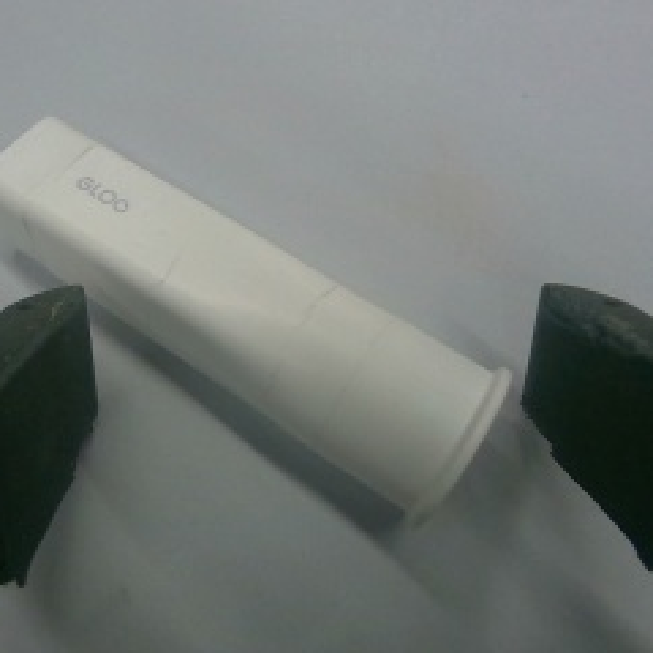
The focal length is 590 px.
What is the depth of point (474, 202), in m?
0.126
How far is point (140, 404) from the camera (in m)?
0.102
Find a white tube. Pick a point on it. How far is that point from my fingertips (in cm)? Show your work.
Where the fingertips would meet: pixel (315, 360), depth ≈ 11.2 cm
White tube: pixel (360, 384), depth ≈ 8.2 cm
Forward = object depth - fingertip depth = 8.2 - 11.2 = -3.0 cm
Right of the fingertips ≈ 0.4 cm
Down from the fingertips ≈ 0.2 cm
Distance = sqrt(forward^2 + right^2 + down^2) = sqrt((-3.0)^2 + 0.4^2 + 0.2^2) = 3.0 cm
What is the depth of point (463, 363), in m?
0.085
